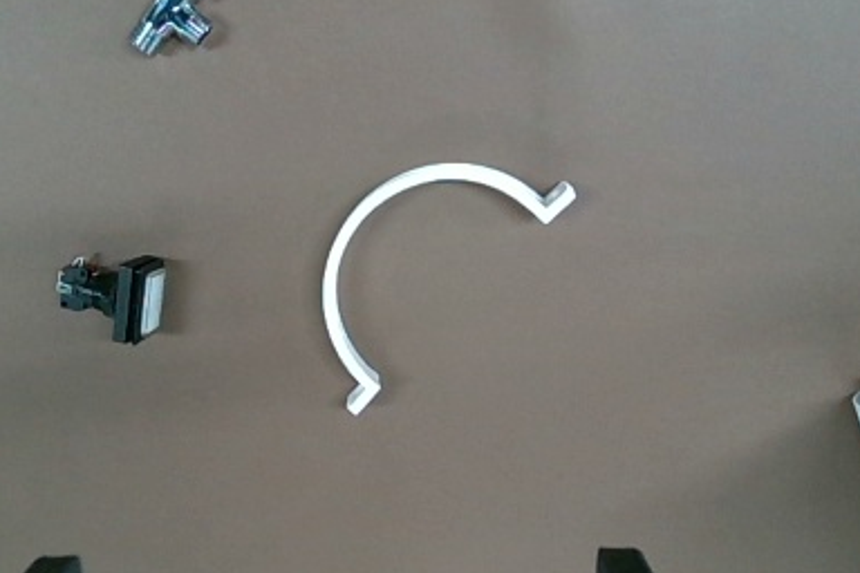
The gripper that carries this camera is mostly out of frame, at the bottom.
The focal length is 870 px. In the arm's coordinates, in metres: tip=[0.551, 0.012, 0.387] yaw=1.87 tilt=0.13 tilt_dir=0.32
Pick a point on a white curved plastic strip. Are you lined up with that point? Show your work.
White curved plastic strip: at (549, 204)
Going straight down, the gripper lands at: (380, 209)
Gap right in the image ≈ 0.105 m
Gap up in the image ≈ 0.003 m
Image right, in the arm's axes = (cos(yaw), sin(yaw)) = (cos(1.87), sin(1.87)) = (-0.295, 0.956)
Image up, in the arm's axes = (-sin(yaw), cos(yaw)) = (-0.956, -0.295)
Move = gap right × image right + gap up × image up = 0.105 × (-0.295, 0.956) + 0.003 × (-0.956, -0.295) = (-0.034, 0.099) m
New position = tip + move = (0.551, 0.012) + (-0.034, 0.099) = (0.517, 0.111) m
Distance to move = √((-0.034)² + 0.099²) = 0.105 m
Lined up (within 0.02 m)? 0.105 ≥ 0.02, so no
